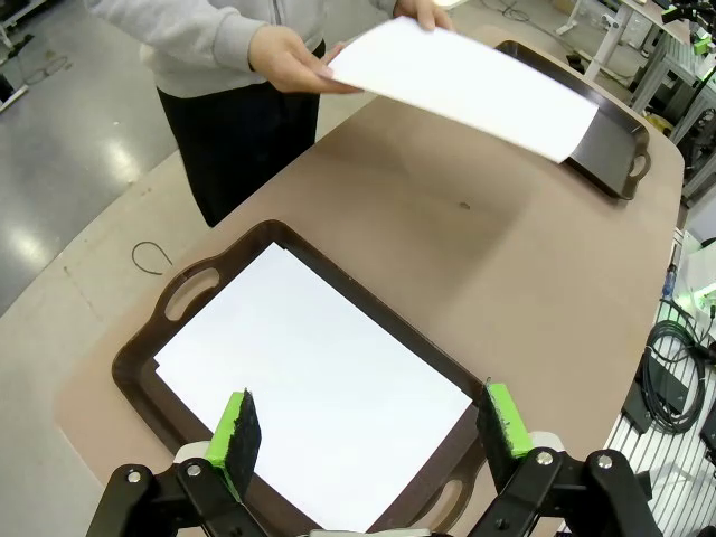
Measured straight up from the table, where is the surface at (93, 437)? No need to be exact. About 0 centimetres.
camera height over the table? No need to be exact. About 46 centimetres.
